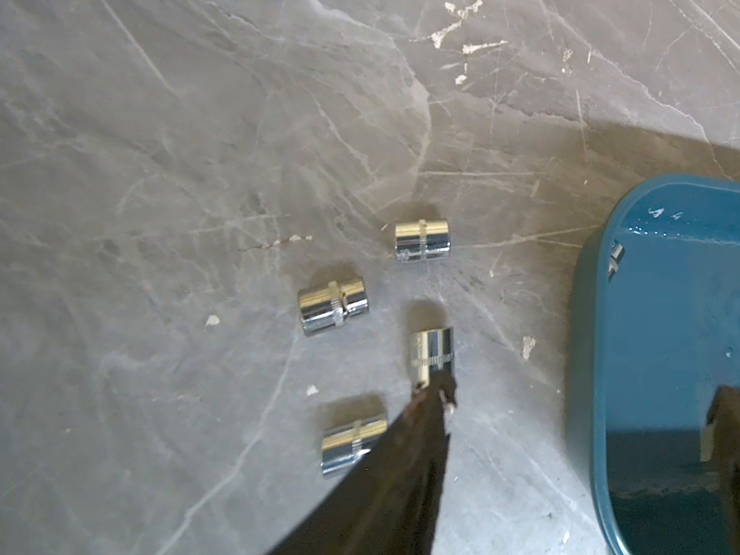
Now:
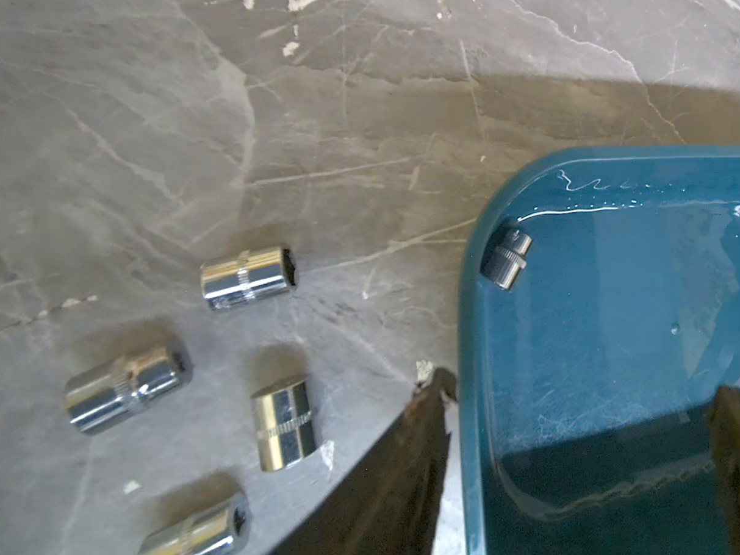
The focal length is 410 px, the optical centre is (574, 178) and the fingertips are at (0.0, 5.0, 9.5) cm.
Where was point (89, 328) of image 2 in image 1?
[303, 259]
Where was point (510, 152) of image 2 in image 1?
[606, 181]
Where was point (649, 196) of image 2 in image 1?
[713, 233]
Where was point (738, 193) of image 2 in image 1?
out of view
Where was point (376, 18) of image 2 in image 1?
[520, 66]
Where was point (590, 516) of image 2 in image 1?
[655, 502]
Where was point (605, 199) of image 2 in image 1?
[679, 230]
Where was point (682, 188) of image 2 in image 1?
out of view
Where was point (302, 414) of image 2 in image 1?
[446, 354]
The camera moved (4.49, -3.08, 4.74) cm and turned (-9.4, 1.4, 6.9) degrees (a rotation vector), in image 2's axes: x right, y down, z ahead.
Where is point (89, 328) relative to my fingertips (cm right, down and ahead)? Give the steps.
Match in image 1: (303, 259)
Lens distortion: small
Corrected for the turn = (303, 259) rotated by (9.4, -1.4, -6.9) degrees = (303, 224)
Parallax in x = 303 − 89 = 214 px
Pixels from centre = 303 − 574 = -271 px
Depth = (focal length × move right − pixels from centre × move ahead) / parallax = (410 × 4.49 − (-271) × 4.74) / 214 = (1840.9 − (-1284.54)) / 214 = 3125.44 / 214 = 14.6 cm
Right of the camera ≈ -17.4 cm
Down from the camera ≈ 5.0 cm
From the fingertips = (right, down, depth) − fingertips = (-17.4, 5.0, 14.6) − (0.0, 5.0, 9.5) = (-17.4, 0.0, 5.1) cm
Is that point where the fingertips would close? no
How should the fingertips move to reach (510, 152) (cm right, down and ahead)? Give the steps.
Match in image 1: (606, 181)
Lens distortion: small
Corrected for the turn = (606, 181) rotated by (9.4, -1.4, -6.9) degrees = (592, 110)
Parallax in x = 592 − 510 = 82 px
Pixels from centre = 592 − 574 = 18 px
Depth = (focal length × move right − pixels from centre × move ahead) / parallax = (410 × 4.49 − 18 × 4.74) / 82 = (1840.9 − 85.32) / 82 = 1755.58 / 82 = 21.4 cm
Right of the camera = (x − centre x) × depth / focal length = (510 − 574) × 21.4 / 410 = -3.3 cm
Down from the camera = (y − centre y) × depth / focal length = (152 − 178) × 21.4 / 410 = -1.4 cm
From the fingertips = (right, down, depth) − fingertips = (-3.3, -1.4, 21.4) − (0.0, 5.0, 9.5) = (-3.3, -6.4, 11.9) cm
Is that point where the fingertips would close? no
